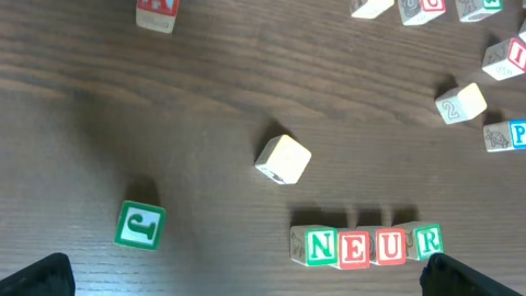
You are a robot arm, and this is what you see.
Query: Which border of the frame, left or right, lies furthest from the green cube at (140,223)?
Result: right
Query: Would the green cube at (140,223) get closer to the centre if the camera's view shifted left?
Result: yes
